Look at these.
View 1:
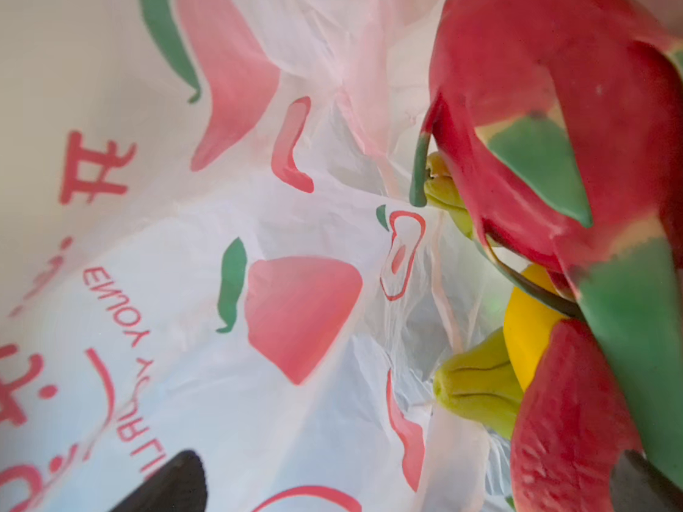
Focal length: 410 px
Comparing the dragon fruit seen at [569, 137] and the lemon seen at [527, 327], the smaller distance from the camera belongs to the dragon fruit.
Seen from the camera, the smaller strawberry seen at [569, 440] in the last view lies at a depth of 126mm.
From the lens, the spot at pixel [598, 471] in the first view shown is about 122mm away.
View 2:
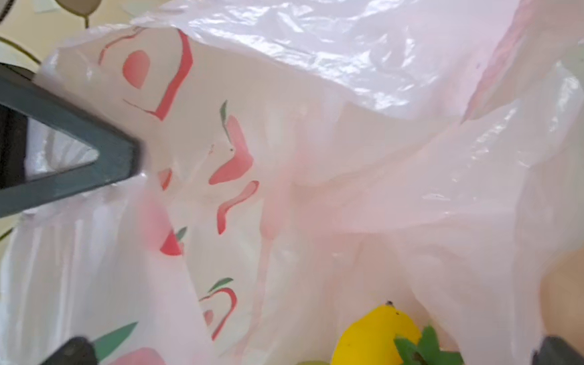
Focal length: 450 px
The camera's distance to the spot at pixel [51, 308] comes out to 193mm.
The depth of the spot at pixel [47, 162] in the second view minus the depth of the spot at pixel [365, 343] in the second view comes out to -117mm.
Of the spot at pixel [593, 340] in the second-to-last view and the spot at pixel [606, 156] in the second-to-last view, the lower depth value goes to the spot at pixel [606, 156] in the second-to-last view.
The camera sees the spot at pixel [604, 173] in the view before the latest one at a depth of 111mm.
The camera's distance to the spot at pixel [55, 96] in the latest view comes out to 187mm.
